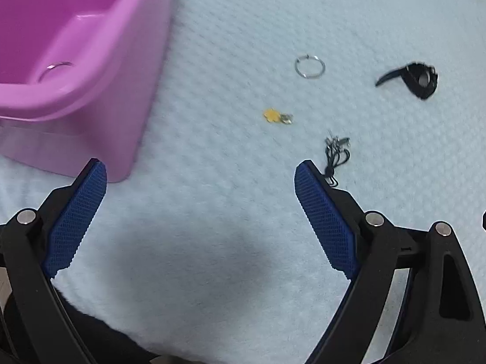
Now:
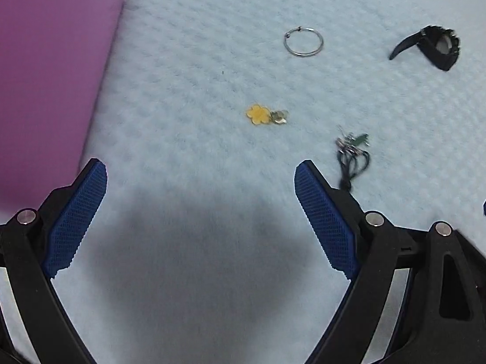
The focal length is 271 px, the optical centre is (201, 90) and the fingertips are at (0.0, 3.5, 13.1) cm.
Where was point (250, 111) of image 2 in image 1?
[266, 112]
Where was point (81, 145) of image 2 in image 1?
[141, 125]
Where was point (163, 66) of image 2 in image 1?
[204, 73]
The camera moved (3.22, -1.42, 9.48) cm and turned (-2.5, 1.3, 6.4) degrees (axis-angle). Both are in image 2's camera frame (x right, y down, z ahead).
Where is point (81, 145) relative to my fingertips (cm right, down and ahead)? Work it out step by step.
Same point in image 1: (141, 125)
Lens distortion: too large to triangulate
Depth by eye ≈ 21.2 cm
Right of the camera ≈ -10.2 cm
Down from the camera ≈ 4.8 cm
From the fingertips = (right, down, depth) - fingertips = (-10.2, 4.8, 21.2) - (0.0, 3.5, 13.1) = (-10.2, 1.3, 8.1) cm
Between the fingers? no
